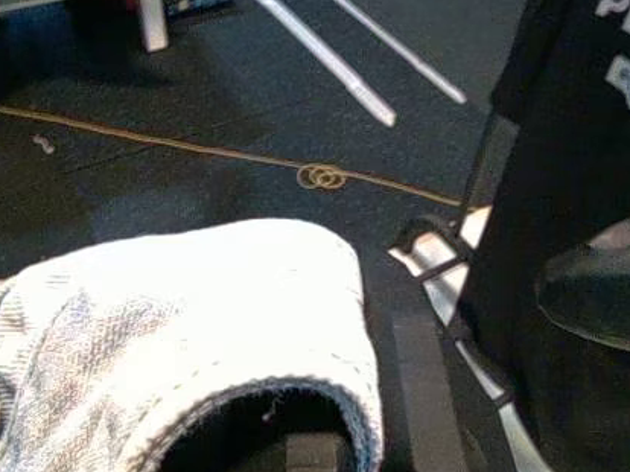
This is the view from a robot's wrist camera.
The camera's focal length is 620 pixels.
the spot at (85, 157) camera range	46.0 in
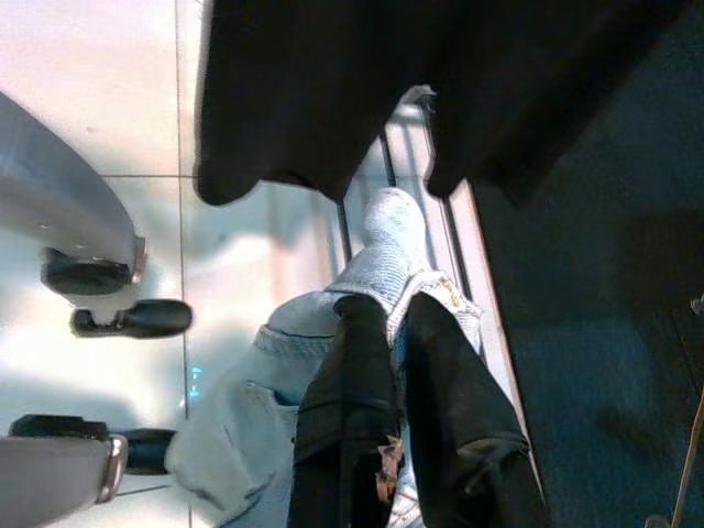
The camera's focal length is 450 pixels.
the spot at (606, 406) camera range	34.2 in
